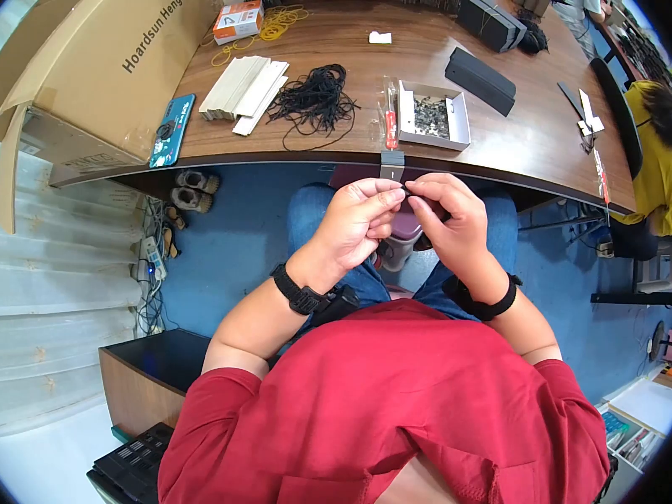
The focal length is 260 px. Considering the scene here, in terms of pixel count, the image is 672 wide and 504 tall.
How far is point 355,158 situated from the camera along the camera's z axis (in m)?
0.356

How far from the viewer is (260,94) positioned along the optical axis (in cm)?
36.2

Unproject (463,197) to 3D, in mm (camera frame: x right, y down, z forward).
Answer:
(128, -53, 233)

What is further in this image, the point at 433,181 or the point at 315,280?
the point at 315,280

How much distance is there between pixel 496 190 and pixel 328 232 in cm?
39.0

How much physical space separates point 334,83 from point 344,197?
0.216 meters

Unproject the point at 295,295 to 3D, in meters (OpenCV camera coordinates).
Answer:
(-0.046, 0.051, 0.296)

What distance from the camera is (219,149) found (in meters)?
0.372

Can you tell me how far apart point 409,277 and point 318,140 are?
835 millimetres

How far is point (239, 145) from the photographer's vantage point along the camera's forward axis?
36.9cm

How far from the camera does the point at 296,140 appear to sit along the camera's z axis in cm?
35.9

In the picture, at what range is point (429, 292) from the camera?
52.2 centimetres

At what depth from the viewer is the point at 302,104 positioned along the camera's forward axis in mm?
355

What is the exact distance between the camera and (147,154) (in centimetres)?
37.6

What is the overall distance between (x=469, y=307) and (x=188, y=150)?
20.27 inches

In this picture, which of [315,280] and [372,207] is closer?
[372,207]

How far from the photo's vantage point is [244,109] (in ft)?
1.191

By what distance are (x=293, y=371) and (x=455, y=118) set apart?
403 millimetres

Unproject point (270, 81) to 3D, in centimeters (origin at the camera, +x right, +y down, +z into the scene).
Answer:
(-10.8, -29.0, 36.3)

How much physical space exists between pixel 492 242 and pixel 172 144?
62.2cm
